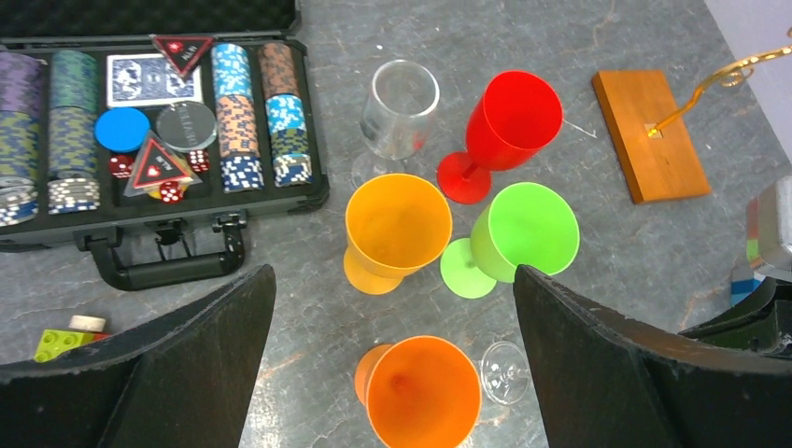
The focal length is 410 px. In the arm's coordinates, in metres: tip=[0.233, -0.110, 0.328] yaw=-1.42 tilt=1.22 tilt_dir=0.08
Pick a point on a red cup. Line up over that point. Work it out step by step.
Red cup: at (516, 121)
Spot straight below the gripper: (348, 336)
Gap right in the image: about 0.164 m
Gap up in the image: about 0.215 m
Image right, in the arm's axes = (cos(yaw), sin(yaw)) = (cos(-1.42), sin(-1.42)) = (0.150, -0.989)
Image up, in the arm's axes = (-sin(yaw), cos(yaw)) = (0.989, 0.150)
Move = gap right * image right + gap up * image up = 0.164 * (0.150, -0.989) + 0.215 * (0.989, 0.150) = (0.237, -0.130) m
Goal = tip + move = (0.233, -0.110) + (0.237, -0.130) = (0.470, -0.240) m
Distance to move = sqrt(0.237^2 + (-0.130)^2) = 0.270 m
Lined up to begin with (within 0.02 m)? 0.270 >= 0.02, so no
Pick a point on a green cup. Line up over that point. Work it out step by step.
Green cup: at (526, 231)
Spot straight below the gripper: (348, 336)
Gap right in the image: about 0.169 m
Gap up in the image: about 0.096 m
Image right, in the arm's axes = (cos(yaw), sin(yaw)) = (cos(-1.42), sin(-1.42)) = (0.150, -0.989)
Image up, in the arm's axes = (-sin(yaw), cos(yaw)) = (0.989, 0.150)
Move = gap right * image right + gap up * image up = 0.169 * (0.150, -0.989) + 0.096 * (0.989, 0.150) = (0.120, -0.153) m
Goal = tip + move = (0.233, -0.110) + (0.120, -0.153) = (0.353, -0.263) m
Distance to move = sqrt(0.120^2 + (-0.153)^2) = 0.194 m
Lined up to begin with (within 0.02 m)? 0.194 >= 0.02, so no
